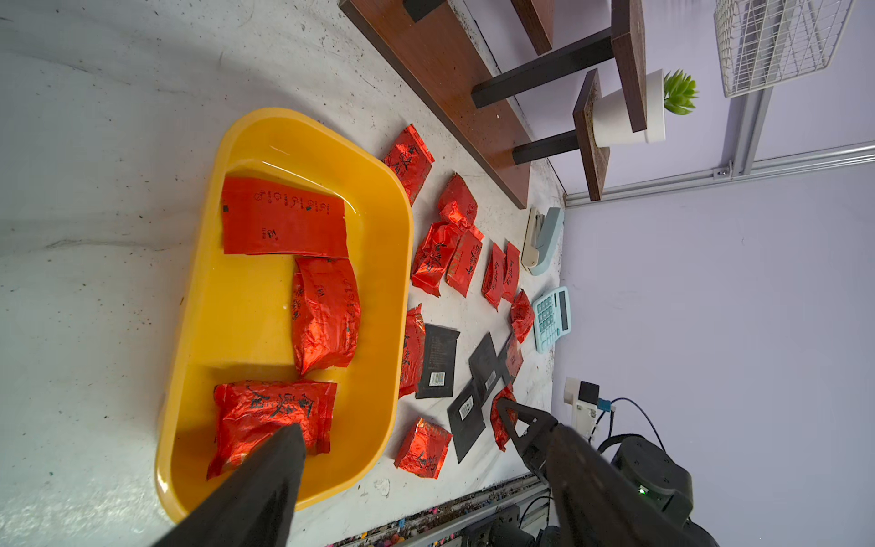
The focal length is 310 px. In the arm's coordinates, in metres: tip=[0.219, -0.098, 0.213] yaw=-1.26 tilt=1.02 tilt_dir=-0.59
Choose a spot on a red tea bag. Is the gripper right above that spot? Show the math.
Red tea bag: at (326, 312)
Where the gripper would land: (211, 363)
Offset right in the image ≈ 0.075 m
Offset up in the image ≈ 0.032 m
Image right, in the arm's axes = (cos(yaw), sin(yaw)) = (cos(-1.26), sin(-1.26)) = (0.306, -0.952)
Image up, in the arm's axes = (-sin(yaw), cos(yaw)) = (0.952, 0.306)
Move = offset right · image right + offset up · image up = 0.075 · (0.306, -0.952) + 0.032 · (0.952, 0.306) = (0.053, -0.062) m
Target = tip + move = (0.219, -0.098) + (0.053, -0.062) = (0.272, -0.160) m
Length of the move = √(0.053² + (-0.062)²) = 0.082 m
Lined up (within 0.02 m)? 0.082 ≥ 0.02, so no
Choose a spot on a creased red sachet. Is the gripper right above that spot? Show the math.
Creased red sachet: at (414, 327)
Where the gripper would land: (211, 363)
Offset right in the image ≈ 0.198 m
Offset up in the image ≈ 0.011 m
Image right, in the arm's axes = (cos(yaw), sin(yaw)) = (cos(-1.26), sin(-1.26)) = (0.306, -0.952)
Image up, in the arm's axes = (-sin(yaw), cos(yaw)) = (0.952, 0.306)
Move = offset right · image right + offset up · image up = 0.198 · (0.306, -0.952) + 0.011 · (0.952, 0.306) = (0.071, -0.185) m
Target = tip + move = (0.219, -0.098) + (0.071, -0.185) = (0.290, -0.283) m
Length of the move = √(0.071² + (-0.185)²) = 0.198 m
Lined up (within 0.02 m)? 0.198 ≥ 0.02, so no
